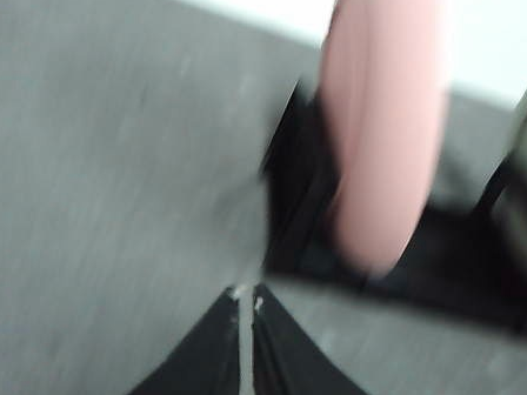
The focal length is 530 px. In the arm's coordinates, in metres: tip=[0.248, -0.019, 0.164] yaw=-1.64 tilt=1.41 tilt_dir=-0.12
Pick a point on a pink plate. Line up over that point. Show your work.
Pink plate: at (385, 104)
Going straight down, the gripper lands: below the picture
Gap right in the picture ~ 0.065 m
Gap up in the picture ~ 0.147 m
Picture right, in the arm's axes = (cos(yaw), sin(yaw)) = (cos(-1.64), sin(-1.64)) = (-0.069, -0.998)
Picture up, in the arm's axes = (-sin(yaw), cos(yaw)) = (0.998, -0.069)
Move = gap right * picture right + gap up * picture up = 0.065 * (-0.069, -0.998) + 0.147 * (0.998, -0.069) = (0.142, -0.075) m
Target = tip + move = (0.248, -0.019) + (0.142, -0.075) = (0.390, -0.094) m
Distance to move = sqrt(0.142**2 + (-0.075)**2) = 0.161 m
Lined up already (within 0.02 m)? 0.161 >= 0.02, so no
